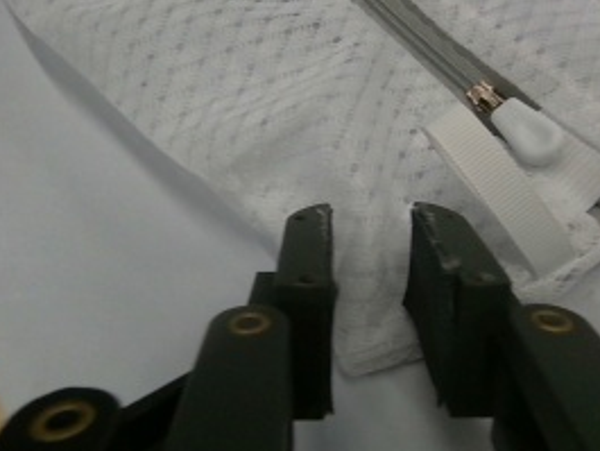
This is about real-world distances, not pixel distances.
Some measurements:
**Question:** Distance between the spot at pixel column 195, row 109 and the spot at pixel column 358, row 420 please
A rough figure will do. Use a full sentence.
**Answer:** Going straight from the spot at pixel column 195, row 109 to the spot at pixel column 358, row 420 covers 9 cm.

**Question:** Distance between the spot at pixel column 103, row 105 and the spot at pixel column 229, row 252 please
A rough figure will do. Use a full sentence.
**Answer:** Going straight from the spot at pixel column 103, row 105 to the spot at pixel column 229, row 252 covers 8 cm.

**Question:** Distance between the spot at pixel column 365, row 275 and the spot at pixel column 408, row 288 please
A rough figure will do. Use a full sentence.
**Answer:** Going straight from the spot at pixel column 365, row 275 to the spot at pixel column 408, row 288 covers 1 cm.

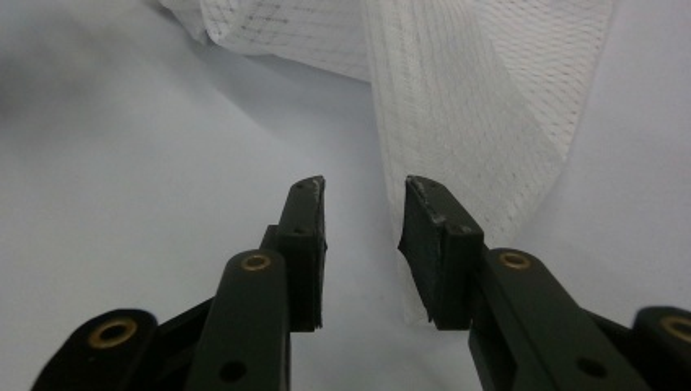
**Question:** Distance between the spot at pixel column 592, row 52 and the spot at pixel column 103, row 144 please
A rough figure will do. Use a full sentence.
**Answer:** Going straight from the spot at pixel column 592, row 52 to the spot at pixel column 103, row 144 covers 29 cm.

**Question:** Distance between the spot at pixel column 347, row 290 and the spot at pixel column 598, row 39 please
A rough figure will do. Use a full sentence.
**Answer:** Going straight from the spot at pixel column 347, row 290 to the spot at pixel column 598, row 39 covers 19 cm.

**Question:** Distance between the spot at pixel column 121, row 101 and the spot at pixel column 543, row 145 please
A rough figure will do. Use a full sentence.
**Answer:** Going straight from the spot at pixel column 121, row 101 to the spot at pixel column 543, row 145 covers 26 cm.

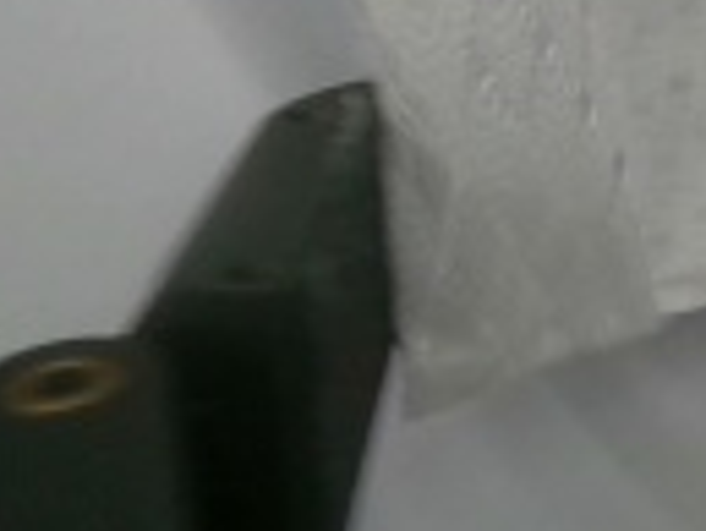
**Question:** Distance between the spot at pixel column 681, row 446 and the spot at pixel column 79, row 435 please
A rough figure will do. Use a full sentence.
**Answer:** Going straight from the spot at pixel column 681, row 446 to the spot at pixel column 79, row 435 covers 7 cm.

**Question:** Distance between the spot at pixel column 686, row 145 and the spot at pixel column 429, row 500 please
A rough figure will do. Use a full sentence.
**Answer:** Going straight from the spot at pixel column 686, row 145 to the spot at pixel column 429, row 500 covers 5 cm.

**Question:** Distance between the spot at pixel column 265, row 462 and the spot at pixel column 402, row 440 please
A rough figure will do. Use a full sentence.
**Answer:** Going straight from the spot at pixel column 265, row 462 to the spot at pixel column 402, row 440 covers 6 cm.

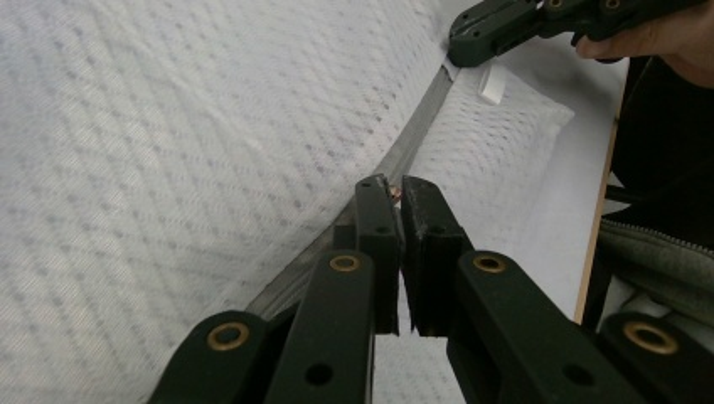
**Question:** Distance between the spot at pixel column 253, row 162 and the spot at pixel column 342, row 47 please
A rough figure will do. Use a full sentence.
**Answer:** Going straight from the spot at pixel column 253, row 162 to the spot at pixel column 342, row 47 covers 7 cm.

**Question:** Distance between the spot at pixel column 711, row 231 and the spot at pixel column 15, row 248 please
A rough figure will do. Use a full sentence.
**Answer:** Going straight from the spot at pixel column 711, row 231 to the spot at pixel column 15, row 248 covers 43 cm.

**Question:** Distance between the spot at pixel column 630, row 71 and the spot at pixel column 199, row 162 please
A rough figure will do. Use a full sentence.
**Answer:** Going straight from the spot at pixel column 630, row 71 to the spot at pixel column 199, row 162 covers 37 cm.

